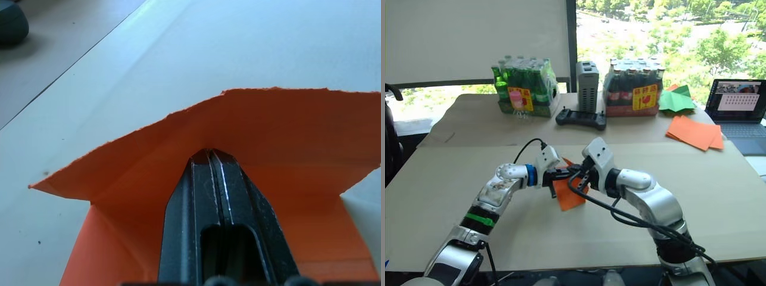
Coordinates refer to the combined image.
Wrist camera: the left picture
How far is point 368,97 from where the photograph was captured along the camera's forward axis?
0.07 meters

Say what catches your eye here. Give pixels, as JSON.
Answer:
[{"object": "sheet", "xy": [268, 137]}]

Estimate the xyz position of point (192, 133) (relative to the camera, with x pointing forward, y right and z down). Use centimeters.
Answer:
(8.6, 0.1, -0.3)

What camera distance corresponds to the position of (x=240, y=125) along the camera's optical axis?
0.281ft

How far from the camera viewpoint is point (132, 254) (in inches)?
3.97

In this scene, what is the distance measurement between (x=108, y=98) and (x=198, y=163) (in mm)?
146

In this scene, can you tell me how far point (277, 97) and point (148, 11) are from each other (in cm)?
28.9

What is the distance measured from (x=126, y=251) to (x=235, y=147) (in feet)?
0.21

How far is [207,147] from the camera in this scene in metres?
0.09

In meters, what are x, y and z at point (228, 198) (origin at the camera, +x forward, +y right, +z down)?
(0.063, 0.010, 0.015)

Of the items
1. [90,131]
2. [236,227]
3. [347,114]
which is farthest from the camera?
[90,131]

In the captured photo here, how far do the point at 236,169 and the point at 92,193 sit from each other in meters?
0.07

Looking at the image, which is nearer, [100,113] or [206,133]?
[206,133]

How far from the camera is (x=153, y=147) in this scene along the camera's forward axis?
8.9cm

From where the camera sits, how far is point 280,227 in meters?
0.06

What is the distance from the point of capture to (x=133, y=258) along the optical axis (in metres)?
0.10

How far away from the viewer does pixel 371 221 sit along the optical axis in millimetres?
121

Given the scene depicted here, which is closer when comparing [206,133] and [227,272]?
[227,272]
